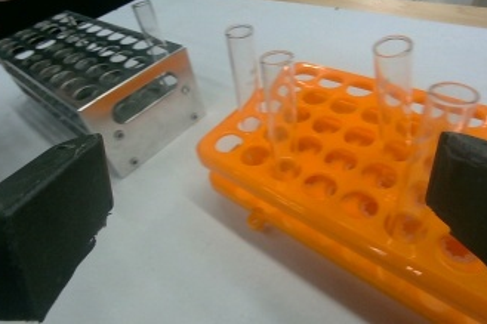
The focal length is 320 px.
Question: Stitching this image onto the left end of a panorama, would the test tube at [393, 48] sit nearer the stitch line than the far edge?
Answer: Yes.

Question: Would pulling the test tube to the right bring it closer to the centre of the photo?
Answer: No.

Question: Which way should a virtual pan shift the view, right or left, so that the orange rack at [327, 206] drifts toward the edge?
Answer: Left.

